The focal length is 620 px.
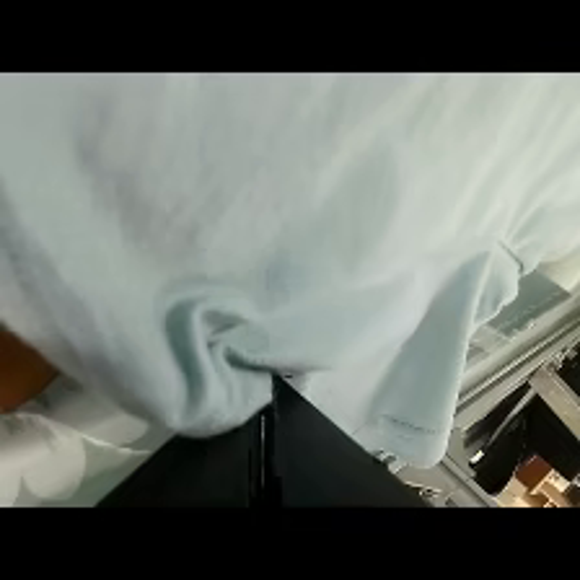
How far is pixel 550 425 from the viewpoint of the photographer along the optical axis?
1.849 feet

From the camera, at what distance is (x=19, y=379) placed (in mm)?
108

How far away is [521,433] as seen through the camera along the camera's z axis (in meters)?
0.589
